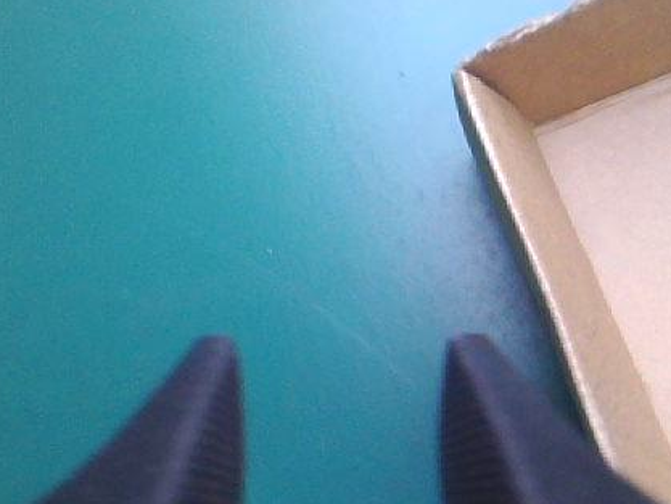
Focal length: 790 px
In this image, the depth of the point at (169, 235) is roughly 381mm.
From the lens, the point at (156, 435) is about 89mm away.
The estimated depth of the point at (568, 235) from the camera is 305mm.
The distance of the point at (89, 227) from the point at (409, 422) is about 181mm.
In this image, the depth of the point at (409, 422) is roughly 342mm.
The camera sees the point at (654, 94) at a depth of 323mm.
Seen from the camera, the point at (89, 227) lies at a depth of 393mm.
